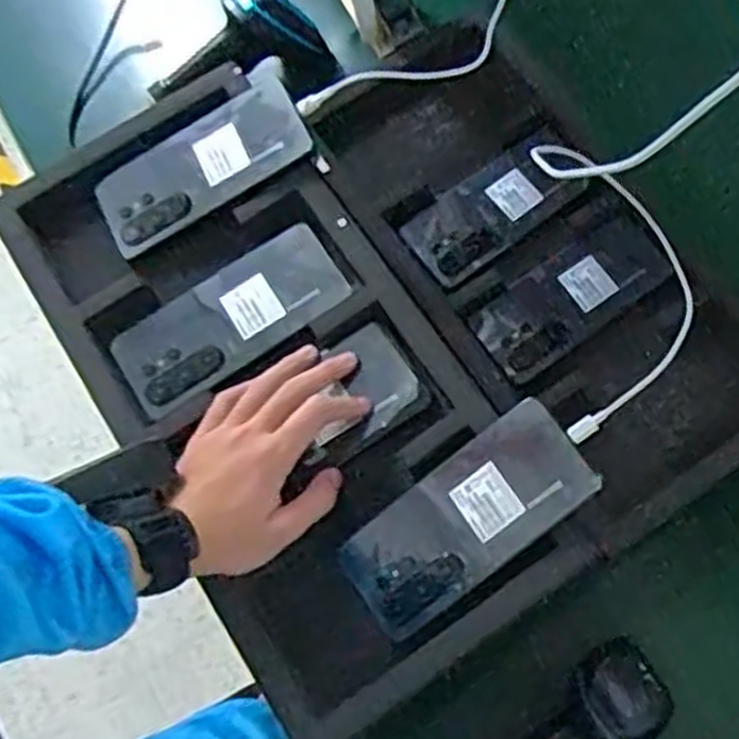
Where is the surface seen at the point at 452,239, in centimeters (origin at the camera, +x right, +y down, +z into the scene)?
(7.7, -11.6, 76.1)

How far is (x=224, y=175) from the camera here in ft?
2.326

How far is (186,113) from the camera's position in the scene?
28.83 inches

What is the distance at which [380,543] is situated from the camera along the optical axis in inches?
22.58

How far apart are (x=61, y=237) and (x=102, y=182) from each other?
54 millimetres

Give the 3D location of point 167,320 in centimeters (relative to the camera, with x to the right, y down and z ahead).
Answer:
(-14.6, -3.7, 69.2)

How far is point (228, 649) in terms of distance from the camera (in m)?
1.514

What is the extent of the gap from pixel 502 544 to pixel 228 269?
0.307m

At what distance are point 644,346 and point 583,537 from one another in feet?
0.642

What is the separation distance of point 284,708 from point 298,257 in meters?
0.324

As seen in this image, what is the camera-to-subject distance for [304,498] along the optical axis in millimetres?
585

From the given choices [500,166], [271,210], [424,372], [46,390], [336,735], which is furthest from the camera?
[46,390]

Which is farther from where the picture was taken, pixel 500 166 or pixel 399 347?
pixel 500 166

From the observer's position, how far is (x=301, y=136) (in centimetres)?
67.9

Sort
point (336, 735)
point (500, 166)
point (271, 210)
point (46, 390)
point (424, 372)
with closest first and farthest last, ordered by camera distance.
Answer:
point (336, 735)
point (424, 372)
point (271, 210)
point (500, 166)
point (46, 390)

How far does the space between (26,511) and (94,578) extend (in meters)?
0.049

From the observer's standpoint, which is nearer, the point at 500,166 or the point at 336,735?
the point at 336,735

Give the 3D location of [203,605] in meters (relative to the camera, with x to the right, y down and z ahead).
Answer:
(-0.261, 0.392, 1.497)

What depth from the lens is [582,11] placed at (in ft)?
2.290

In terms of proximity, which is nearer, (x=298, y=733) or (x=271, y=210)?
(x=298, y=733)

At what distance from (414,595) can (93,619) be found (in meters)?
0.186

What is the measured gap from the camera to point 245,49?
856 millimetres

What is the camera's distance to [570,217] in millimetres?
732
